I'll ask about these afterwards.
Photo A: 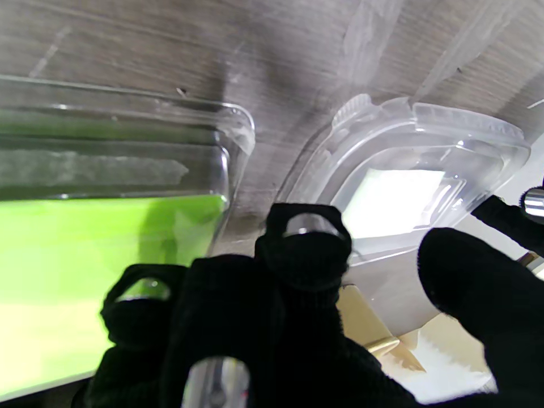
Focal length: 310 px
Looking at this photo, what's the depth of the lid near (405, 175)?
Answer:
The lid near (405, 175) lies at roughly 5.6in from the camera.
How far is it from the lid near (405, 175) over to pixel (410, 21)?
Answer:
The lid near (405, 175) and pixel (410, 21) sit about 2.5in from each other.
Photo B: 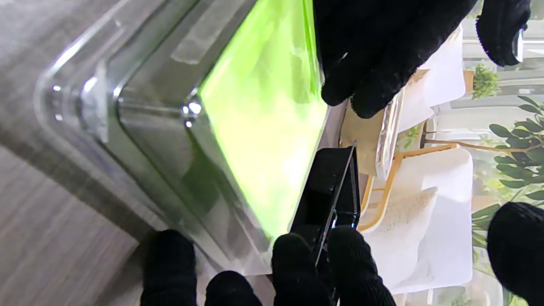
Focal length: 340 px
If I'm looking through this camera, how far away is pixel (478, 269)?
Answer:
Looking through the camera, pixel (478, 269) is about 18.7in away.
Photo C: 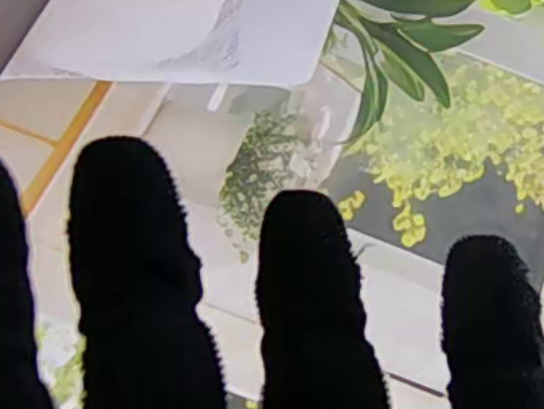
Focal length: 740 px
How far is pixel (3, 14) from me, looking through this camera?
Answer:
From the lens, pixel (3, 14) is about 19.8in away.
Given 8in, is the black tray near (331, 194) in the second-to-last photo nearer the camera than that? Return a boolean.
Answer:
False
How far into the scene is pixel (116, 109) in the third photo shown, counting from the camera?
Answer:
From where the picture was taken, pixel (116, 109) in the third photo shown is about 21.0in away.
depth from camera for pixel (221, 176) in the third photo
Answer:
Relative to the camera, pixel (221, 176) in the third photo sits at a depth of 20.7in.
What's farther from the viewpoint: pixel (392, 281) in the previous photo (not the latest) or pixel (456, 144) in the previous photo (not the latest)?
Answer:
Comparing how far pixel (392, 281) in the previous photo (not the latest) and pixel (456, 144) in the previous photo (not the latest) are from the camera, the farther is pixel (456, 144) in the previous photo (not the latest).
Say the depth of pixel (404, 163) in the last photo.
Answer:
The estimated depth of pixel (404, 163) in the last photo from the camera is 21.4in.
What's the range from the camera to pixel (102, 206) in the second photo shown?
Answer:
The photo places pixel (102, 206) in the second photo shown at a depth of 4.8in.
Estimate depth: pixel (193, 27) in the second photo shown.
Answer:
The camera depth at pixel (193, 27) in the second photo shown is 4.8in.
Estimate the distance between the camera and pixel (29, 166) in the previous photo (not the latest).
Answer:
Looking through the camera, pixel (29, 166) in the previous photo (not the latest) is about 3.9in away.
